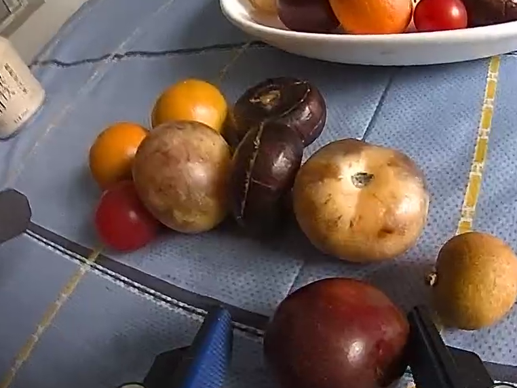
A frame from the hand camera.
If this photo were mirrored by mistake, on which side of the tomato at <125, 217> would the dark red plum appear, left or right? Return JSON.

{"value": "left"}

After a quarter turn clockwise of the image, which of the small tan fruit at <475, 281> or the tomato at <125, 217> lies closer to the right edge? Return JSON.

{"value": "the tomato"}

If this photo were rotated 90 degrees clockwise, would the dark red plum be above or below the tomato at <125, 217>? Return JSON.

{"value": "below"}

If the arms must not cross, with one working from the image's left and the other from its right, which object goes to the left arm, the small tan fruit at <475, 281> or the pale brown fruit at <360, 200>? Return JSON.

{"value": "the pale brown fruit"}

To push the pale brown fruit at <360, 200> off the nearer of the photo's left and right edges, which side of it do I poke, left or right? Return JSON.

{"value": "left"}

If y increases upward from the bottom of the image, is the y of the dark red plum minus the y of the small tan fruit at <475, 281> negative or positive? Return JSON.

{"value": "negative"}

